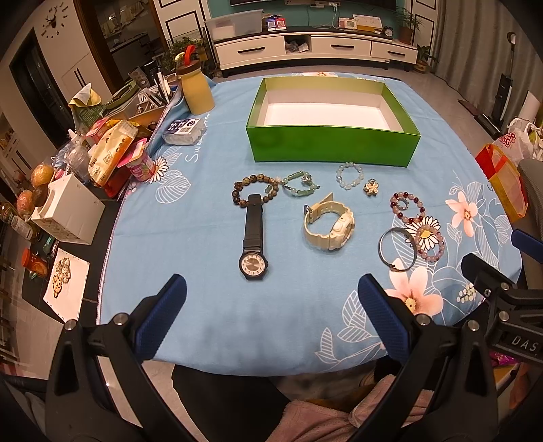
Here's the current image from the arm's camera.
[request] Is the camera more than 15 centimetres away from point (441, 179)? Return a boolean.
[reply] True
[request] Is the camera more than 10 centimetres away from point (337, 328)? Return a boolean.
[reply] True
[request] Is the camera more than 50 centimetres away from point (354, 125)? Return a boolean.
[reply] False
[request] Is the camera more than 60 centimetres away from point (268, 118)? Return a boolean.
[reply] False
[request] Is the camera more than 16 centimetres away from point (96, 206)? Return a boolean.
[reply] True
